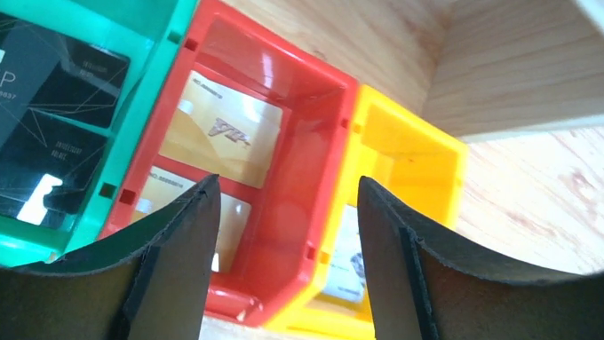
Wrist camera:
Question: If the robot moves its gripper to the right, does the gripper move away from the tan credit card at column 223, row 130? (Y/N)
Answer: Y.

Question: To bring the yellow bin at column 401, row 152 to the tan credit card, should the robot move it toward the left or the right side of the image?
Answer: left

